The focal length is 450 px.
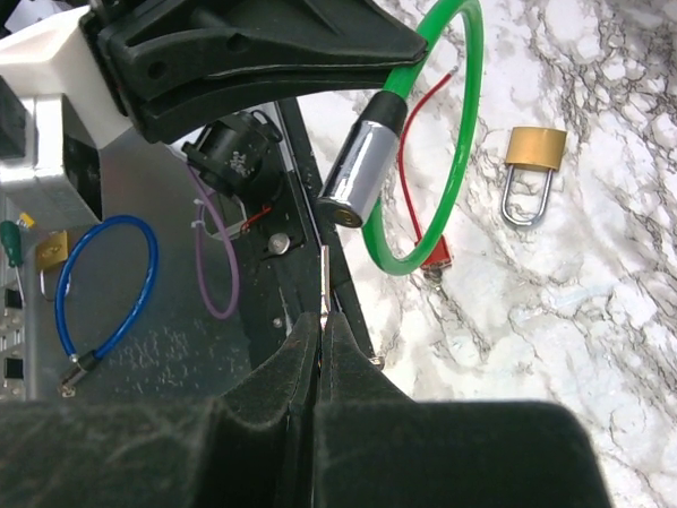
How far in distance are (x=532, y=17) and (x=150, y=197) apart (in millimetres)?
585

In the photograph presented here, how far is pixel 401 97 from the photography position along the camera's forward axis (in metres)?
0.188

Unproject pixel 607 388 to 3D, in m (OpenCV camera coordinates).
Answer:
(0.251, 0.126, 0.405)

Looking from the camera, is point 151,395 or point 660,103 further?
point 151,395

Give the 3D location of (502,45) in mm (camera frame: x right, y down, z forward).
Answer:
(204, -259, 552)

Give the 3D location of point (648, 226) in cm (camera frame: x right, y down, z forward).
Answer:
(30.7, -2.7, 43.3)

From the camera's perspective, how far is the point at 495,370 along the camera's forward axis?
0.443 m

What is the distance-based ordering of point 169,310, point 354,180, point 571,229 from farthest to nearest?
point 169,310, point 571,229, point 354,180

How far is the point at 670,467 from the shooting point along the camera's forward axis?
371 mm

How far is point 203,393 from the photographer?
1.811 ft

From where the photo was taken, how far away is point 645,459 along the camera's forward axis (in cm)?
37.8

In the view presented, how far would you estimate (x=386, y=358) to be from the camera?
486 mm

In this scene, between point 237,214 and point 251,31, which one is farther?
point 237,214

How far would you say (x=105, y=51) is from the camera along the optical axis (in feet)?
0.532

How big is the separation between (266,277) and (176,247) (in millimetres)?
161

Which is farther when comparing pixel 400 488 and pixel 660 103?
pixel 660 103

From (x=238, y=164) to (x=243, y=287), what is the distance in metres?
0.166

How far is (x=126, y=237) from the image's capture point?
675mm

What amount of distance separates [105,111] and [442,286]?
1.247ft

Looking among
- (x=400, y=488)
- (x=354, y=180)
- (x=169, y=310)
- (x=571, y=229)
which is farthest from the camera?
(x=169, y=310)

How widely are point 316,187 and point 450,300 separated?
231 millimetres

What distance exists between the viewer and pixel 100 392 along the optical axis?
0.611 m

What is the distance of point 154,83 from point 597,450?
44.9cm
